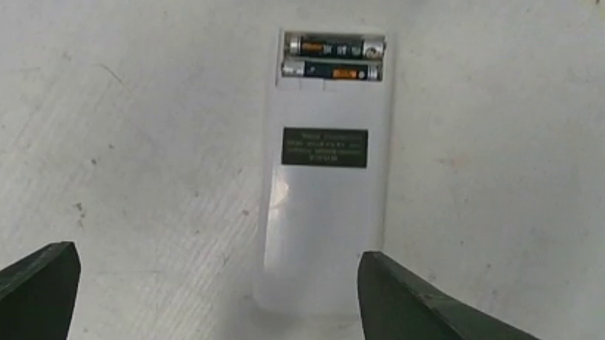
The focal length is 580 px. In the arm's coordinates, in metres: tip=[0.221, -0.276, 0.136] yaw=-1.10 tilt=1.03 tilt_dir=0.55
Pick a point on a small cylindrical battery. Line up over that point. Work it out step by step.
Small cylindrical battery: pixel (298, 66)
Going straight down, the gripper lands at: (258, 268)
Gap right in the picture: about 0.019 m
Gap up in the picture: about 0.092 m
Picture right, in the arm's axes = (cos(yaw), sin(yaw)) = (cos(-1.10), sin(-1.10)) = (0.454, -0.891)
Picture up, in the arm's axes = (-sin(yaw), cos(yaw)) = (0.891, 0.454)
Move = gap right * picture right + gap up * picture up = 0.019 * (0.454, -0.891) + 0.092 * (0.891, 0.454) = (0.091, 0.025) m
Target = tip + move = (0.221, -0.276) + (0.091, 0.025) = (0.312, -0.251) m
Length of the move = sqrt(0.091^2 + 0.025^2) = 0.094 m
Lined up before moving (within 0.02 m)? 0.094 >= 0.02, so no
